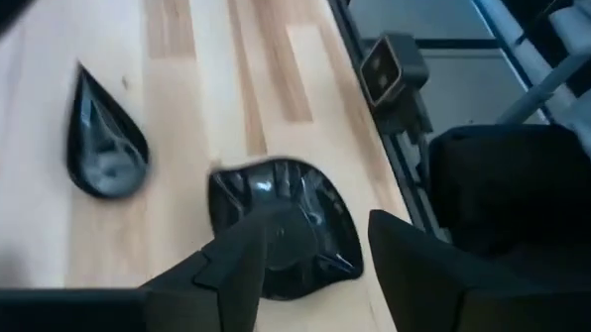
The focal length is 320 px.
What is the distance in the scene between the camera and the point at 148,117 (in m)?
0.24

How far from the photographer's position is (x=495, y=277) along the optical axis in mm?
62

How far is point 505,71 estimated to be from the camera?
1679 mm

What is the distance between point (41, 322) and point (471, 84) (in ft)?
6.01

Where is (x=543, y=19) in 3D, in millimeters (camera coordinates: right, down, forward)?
(1286, -760, 1677)

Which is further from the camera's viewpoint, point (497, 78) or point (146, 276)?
point (497, 78)

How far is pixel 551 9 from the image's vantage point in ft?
5.37

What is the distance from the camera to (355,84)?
0.30 metres

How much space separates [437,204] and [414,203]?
0.89 inches

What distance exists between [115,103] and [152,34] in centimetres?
9.0

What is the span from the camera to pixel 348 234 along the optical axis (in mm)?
205

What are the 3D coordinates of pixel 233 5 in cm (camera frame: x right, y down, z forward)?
(-6.0, -15.5, 31.0)

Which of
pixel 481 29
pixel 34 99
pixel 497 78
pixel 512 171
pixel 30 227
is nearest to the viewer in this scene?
pixel 30 227

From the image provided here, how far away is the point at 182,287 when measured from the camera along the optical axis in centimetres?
5.7

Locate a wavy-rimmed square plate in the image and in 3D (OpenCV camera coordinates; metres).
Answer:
(284, 227), at (-0.007, 0.038, 0.200)

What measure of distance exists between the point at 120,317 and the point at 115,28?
0.30 metres

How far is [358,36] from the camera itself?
0.33 metres

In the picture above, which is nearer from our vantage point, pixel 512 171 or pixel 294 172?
pixel 294 172
